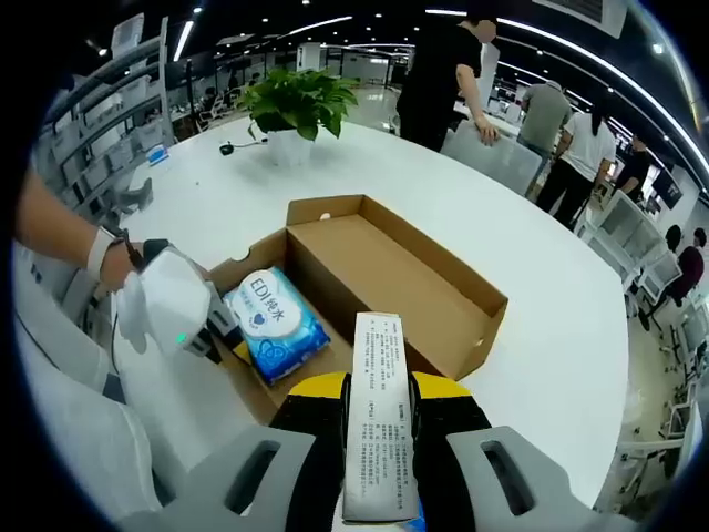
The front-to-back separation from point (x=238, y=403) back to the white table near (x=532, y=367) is 6.2 cm.
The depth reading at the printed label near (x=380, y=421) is 8.1 cm.
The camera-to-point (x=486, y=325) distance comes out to 28.6 cm.
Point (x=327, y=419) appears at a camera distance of 6.7 cm.
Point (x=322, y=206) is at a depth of 35.2 cm.
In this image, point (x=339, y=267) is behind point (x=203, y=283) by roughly 11.8 cm.
